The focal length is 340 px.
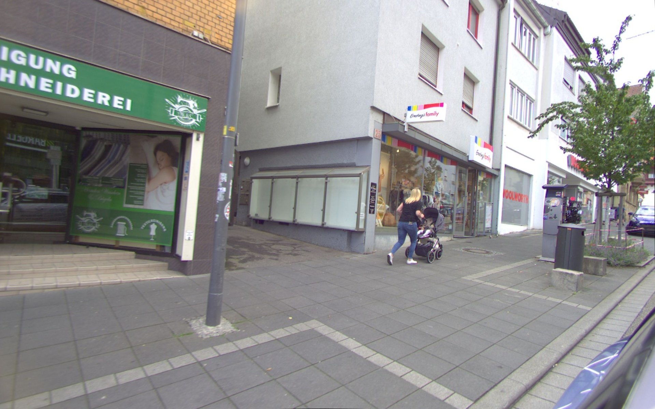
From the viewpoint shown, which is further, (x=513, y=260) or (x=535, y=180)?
(x=535, y=180)

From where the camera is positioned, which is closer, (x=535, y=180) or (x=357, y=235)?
(x=357, y=235)

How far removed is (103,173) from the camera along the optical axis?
6313mm

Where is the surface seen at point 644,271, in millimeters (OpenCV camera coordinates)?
(7267, 1543, 7663)

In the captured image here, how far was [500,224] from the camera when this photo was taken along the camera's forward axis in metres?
14.0

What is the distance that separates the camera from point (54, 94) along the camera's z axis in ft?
14.6

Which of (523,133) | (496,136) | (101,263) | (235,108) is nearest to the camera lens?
(235,108)

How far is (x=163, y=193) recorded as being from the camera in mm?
6086

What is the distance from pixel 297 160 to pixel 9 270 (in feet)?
22.6

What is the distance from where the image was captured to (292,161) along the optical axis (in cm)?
1028

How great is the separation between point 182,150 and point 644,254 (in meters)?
12.1

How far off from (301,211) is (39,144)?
748 cm

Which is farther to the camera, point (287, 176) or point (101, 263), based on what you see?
point (287, 176)

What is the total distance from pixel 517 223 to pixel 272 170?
1172cm

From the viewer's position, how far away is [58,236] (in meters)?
6.81

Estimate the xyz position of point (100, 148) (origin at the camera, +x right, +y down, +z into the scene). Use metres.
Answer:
(-4.18, -0.94, 6.35)

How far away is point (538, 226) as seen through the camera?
1676cm

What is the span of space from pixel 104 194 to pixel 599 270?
10.2 meters

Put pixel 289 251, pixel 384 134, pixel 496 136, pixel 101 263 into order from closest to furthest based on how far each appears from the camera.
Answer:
pixel 101 263 < pixel 289 251 < pixel 384 134 < pixel 496 136

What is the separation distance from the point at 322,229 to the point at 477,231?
7.76 metres

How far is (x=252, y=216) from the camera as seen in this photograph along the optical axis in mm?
11063

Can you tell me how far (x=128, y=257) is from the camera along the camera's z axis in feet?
19.7

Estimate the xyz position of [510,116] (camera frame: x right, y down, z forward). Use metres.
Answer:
(8.14, -3.51, 14.69)
